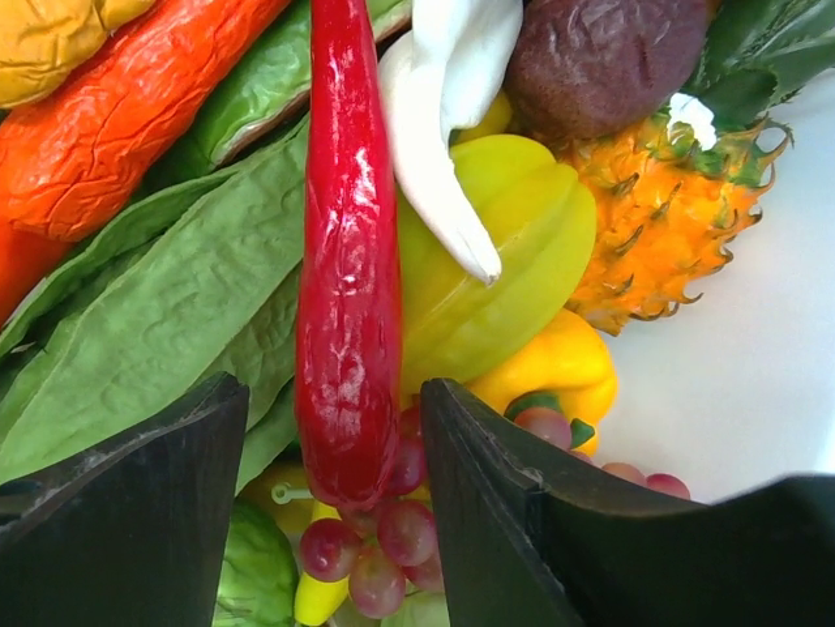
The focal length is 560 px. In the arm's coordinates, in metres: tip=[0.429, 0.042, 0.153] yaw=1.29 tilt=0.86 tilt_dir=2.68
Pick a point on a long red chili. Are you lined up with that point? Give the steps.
Long red chili: at (347, 333)
Going straight down, the gripper lands at: (332, 380)
Offset right in the image: about 0.003 m
Offset up in the image: about 0.012 m
Image right, in the arm's axes = (cos(yaw), sin(yaw)) = (cos(1.29), sin(1.29)) = (0.277, 0.961)
Image up, in the arm's axes = (-sin(yaw), cos(yaw)) = (-0.961, 0.277)
Move = offset right * image right + offset up * image up = 0.003 * (0.277, 0.961) + 0.012 * (-0.961, 0.277) = (-0.011, 0.006) m
Goal = tip + move = (0.429, 0.042) + (-0.011, 0.006) = (0.418, 0.048) m
Length of the move = sqrt((-0.011)^2 + 0.006^2) = 0.013 m
Lined up (within 0.02 m)? 0.013 < 0.02, so yes
